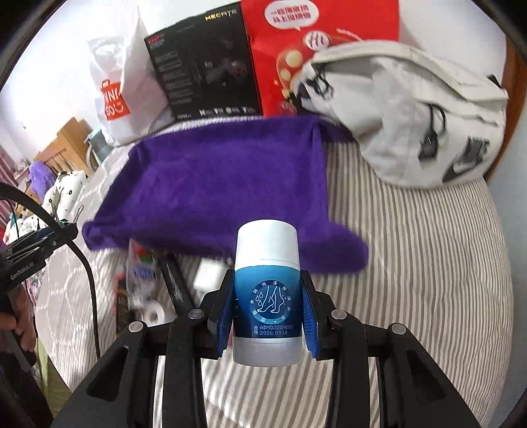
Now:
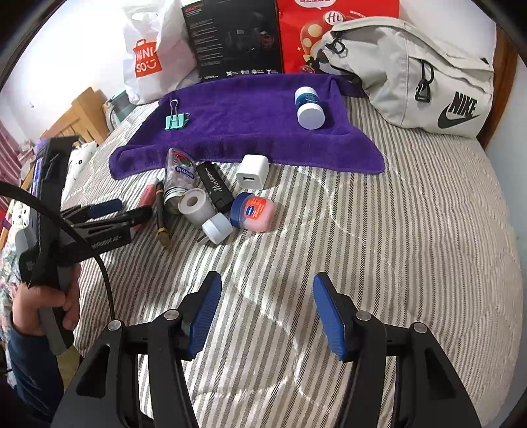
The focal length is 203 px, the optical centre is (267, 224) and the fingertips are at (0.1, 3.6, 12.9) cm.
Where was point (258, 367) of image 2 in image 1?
out of view
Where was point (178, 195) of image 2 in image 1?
[140, 305]
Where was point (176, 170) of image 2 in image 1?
[135, 274]
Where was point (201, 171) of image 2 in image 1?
[163, 266]
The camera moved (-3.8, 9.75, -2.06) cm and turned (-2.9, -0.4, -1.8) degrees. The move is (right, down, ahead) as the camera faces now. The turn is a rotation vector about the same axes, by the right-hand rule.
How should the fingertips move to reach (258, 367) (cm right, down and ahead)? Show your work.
Same point in image 1: out of view, so can't triangulate
Depth ~ 13.1 cm
Right of the camera ~ -0.7 cm
Down from the camera ~ 11.3 cm
Offset = (right, down, depth) - fingertips = (-0.7, 11.3, 13.1) - (0.1, 3.6, 12.9) = (-0.8, 7.7, 0.2) cm
Between the fingers? no
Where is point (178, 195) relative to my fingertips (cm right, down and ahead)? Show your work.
Same point in image 1: (140, 305)
Lens distortion: too large to triangulate
Depth ~ 19.0 cm
Right of the camera ~ -9.0 cm
Down from the camera ~ -2.9 cm
Offset = (right, down, depth) - fingertips = (-9.0, -2.9, 19.0) - (0.1, 3.6, 12.9) = (-9.1, -6.5, 6.1) cm
Between the fingers? no
